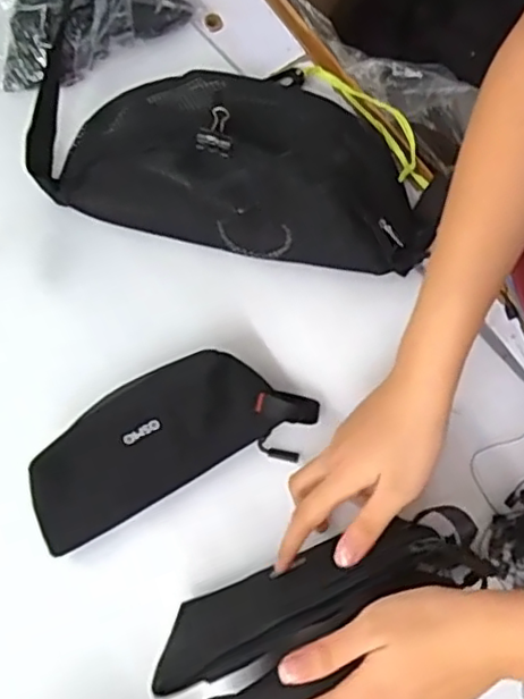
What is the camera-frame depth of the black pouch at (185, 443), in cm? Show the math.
Opposite edges: (36, 518), (318, 402)
Physical span across the view ≈ 22.3 cm
Apparent span = √((318 - 36)² + (518 - 402)²) = 305 px
Focal length ≈ 690 px
Depth = focal length × physical span / apparent span = 690 × 22.3 / 305 = 50.4 cm
